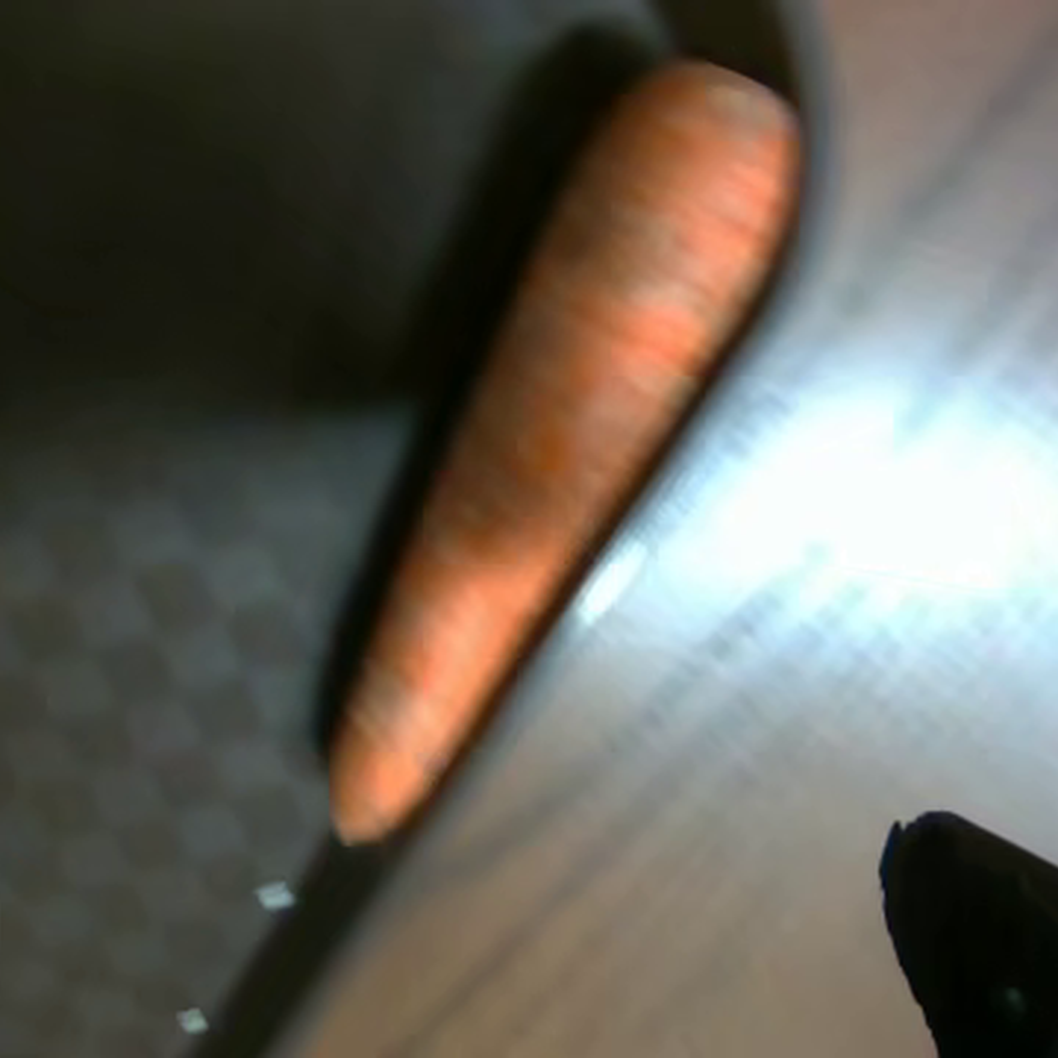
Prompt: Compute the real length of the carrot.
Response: approximately 135 mm

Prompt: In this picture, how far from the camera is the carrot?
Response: approximately 127 mm

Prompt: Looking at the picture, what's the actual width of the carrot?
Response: approximately 26 mm

